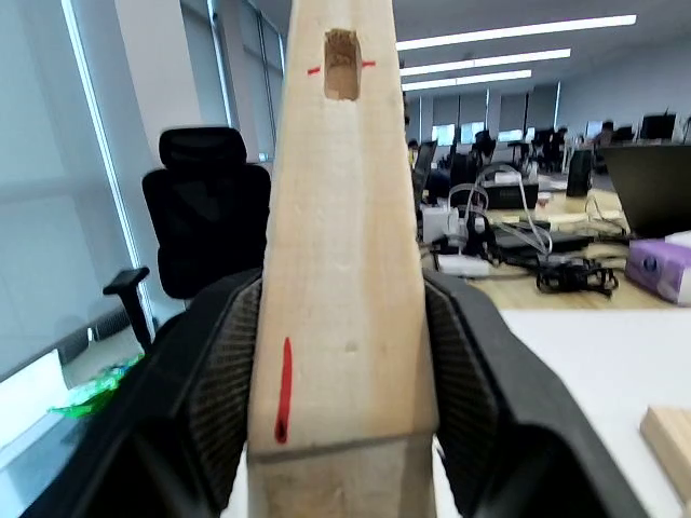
Operator: Which is farther from the spot the photo was taken from, the point at column 327, row 187 or the point at column 297, row 426? Reply in plain English.
Robot: I think the point at column 327, row 187.
Operator: What's the range from the camera to the leg seen at column 339, row 281? Reply in plain English.
Robot: Around 0.078 m.
Operator: I'd like the distance from the camera to the point at column 649, row 472. Reply in plain English.
Robot: Depth: 0.237 m.
Operator: How far is the point at column 83, row 40 from where the picture was taken? Reply in plain English.
Robot: The depth is 1.188 m.
Operator: Find the difference in distance from the camera, the point at column 375, row 159 versus the point at column 367, row 350. Reply in plain English.
Robot: by 0.020 m
